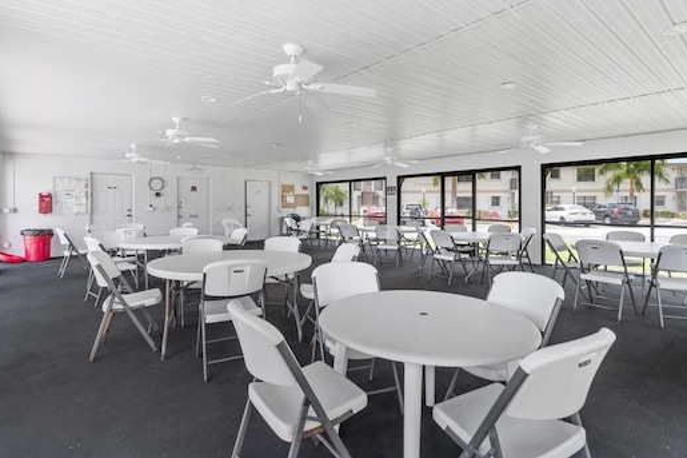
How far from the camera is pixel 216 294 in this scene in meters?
2.82

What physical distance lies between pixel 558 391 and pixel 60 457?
2.37 m

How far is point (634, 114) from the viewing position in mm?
4986

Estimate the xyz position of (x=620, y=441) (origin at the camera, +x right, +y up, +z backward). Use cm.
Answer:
(156, -119, -210)

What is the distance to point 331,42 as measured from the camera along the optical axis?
284cm

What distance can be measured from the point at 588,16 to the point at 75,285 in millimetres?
7405

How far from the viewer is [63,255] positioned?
920 cm

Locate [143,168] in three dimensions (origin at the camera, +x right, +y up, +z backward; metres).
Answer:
(-5.63, 1.72, -10.41)

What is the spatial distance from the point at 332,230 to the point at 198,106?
8.44 metres

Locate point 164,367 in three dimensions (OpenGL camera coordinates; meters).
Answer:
(-1.41, -1.09, -3.01)

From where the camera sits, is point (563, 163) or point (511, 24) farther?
point (563, 163)

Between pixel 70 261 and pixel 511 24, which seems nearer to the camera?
pixel 511 24

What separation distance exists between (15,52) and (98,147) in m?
5.48

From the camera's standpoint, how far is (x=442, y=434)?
2.15 m

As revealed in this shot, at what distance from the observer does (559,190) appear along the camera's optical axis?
7763 mm

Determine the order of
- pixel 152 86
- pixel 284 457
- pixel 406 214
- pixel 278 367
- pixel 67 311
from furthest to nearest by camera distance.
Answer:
1. pixel 406 214
2. pixel 67 311
3. pixel 152 86
4. pixel 284 457
5. pixel 278 367

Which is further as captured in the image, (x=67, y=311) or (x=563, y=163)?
(x=563, y=163)

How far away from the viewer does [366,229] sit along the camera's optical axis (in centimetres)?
878

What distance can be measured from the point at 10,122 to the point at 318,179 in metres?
9.25

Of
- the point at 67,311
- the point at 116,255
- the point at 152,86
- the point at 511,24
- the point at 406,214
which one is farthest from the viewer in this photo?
the point at 406,214

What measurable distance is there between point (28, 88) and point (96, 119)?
55.0 inches

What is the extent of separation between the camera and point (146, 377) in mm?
2850

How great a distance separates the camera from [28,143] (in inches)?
294
